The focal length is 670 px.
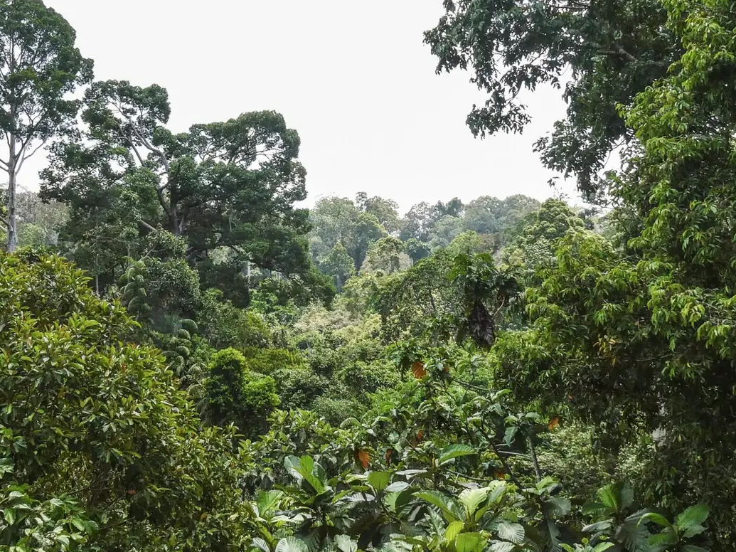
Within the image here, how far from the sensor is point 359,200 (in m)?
69.1

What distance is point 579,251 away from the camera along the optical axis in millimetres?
4592

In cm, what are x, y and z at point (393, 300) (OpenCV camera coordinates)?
(51, 52, 1557)

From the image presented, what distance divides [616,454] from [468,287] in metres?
5.72

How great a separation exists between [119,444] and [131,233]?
15.9 m

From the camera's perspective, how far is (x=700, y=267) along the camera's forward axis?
4.59 metres

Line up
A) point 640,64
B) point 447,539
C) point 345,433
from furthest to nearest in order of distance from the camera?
point 640,64
point 345,433
point 447,539

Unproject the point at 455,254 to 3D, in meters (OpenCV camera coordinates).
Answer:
(1.48, -0.42, 12.13)

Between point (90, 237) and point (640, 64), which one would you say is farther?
point (90, 237)

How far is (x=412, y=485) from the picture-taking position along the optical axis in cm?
305

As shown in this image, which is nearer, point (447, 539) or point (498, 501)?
point (447, 539)

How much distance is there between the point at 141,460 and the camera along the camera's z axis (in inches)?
136

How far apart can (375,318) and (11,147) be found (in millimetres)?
12779

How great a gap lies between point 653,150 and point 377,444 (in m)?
2.74

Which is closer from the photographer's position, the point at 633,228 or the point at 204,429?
the point at 204,429

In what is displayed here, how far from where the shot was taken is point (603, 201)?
9258 mm

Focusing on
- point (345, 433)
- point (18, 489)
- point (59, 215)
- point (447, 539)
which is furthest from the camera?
point (59, 215)

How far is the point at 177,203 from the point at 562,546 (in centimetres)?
2181

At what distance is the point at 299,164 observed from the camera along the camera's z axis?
23.7 m

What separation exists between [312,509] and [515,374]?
2.13 meters

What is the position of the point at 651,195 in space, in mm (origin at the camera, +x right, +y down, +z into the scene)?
(1866, -554, 4735)

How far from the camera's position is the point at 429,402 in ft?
14.2

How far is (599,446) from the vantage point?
15.2 ft
